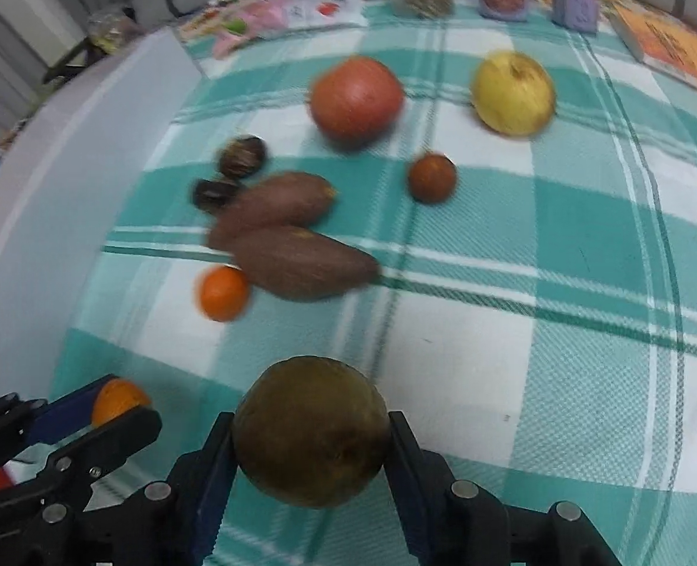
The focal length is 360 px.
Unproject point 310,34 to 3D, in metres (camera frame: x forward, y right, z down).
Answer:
(0.394, -0.039, -0.330)

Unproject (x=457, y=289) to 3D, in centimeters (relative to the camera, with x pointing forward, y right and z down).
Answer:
(18.6, 5.8, 0.2)

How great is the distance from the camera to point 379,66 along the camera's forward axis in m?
0.209

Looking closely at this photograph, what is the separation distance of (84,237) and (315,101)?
0.230 m

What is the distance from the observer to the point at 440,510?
0.069 meters

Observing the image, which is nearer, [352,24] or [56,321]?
[56,321]

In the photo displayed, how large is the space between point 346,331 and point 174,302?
0.125 meters

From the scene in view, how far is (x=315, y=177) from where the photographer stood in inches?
8.22

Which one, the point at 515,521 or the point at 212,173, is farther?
the point at 212,173

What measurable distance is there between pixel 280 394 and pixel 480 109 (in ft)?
0.763

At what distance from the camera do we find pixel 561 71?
0.262 m

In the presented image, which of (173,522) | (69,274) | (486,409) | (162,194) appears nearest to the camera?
(173,522)

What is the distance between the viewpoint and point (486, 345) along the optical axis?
168 mm

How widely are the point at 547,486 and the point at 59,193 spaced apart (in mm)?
390

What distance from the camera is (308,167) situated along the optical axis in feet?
0.843

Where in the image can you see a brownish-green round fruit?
[311,429]

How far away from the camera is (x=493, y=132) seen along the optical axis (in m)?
0.236

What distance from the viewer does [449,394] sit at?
161 mm
